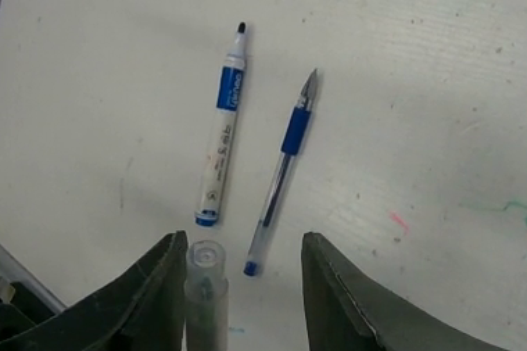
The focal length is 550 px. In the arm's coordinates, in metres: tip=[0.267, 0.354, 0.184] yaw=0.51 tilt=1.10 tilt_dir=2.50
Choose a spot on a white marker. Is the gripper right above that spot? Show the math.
White marker: at (235, 60)
Where the gripper would land: (452, 211)
Error right in the picture ≈ -0.132 m
Error up in the picture ≈ 0.097 m
Picture right, in the arm's axes = (cos(yaw), sin(yaw)) = (cos(0.51), sin(0.51)) = (0.873, 0.488)
Picture up, in the arm's axes = (-sin(yaw), cos(yaw)) = (-0.488, 0.873)
Move = error right · picture right + error up · picture up = -0.132 · (0.873, 0.488) + 0.097 · (-0.488, 0.873) = (-0.163, 0.020) m
Goal = tip + move = (0.267, 0.354) + (-0.163, 0.020) = (0.104, 0.374) m
Length of the move = √((-0.163)² + 0.020²) = 0.164 m
Lined up (within 0.02 m)? 0.164 ≥ 0.02, so no
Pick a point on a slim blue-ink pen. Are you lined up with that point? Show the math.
Slim blue-ink pen: at (300, 115)
Where the gripper would land: (452, 211)
Error right in the picture ≈ -0.086 m
Error up in the picture ≈ 0.056 m
Picture right, in the arm's axes = (cos(yaw), sin(yaw)) = (cos(0.51), sin(0.51)) = (0.873, 0.488)
Picture up, in the arm's axes = (-sin(yaw), cos(yaw)) = (-0.488, 0.873)
Move = error right · picture right + error up · picture up = -0.086 · (0.873, 0.488) + 0.056 · (-0.488, 0.873) = (-0.102, 0.007) m
Goal = tip + move = (0.267, 0.354) + (-0.102, 0.007) = (0.165, 0.361) m
Length of the move = √((-0.102)² + 0.007²) = 0.102 m
Lined up (within 0.02 m)? 0.102 ≥ 0.02, so no
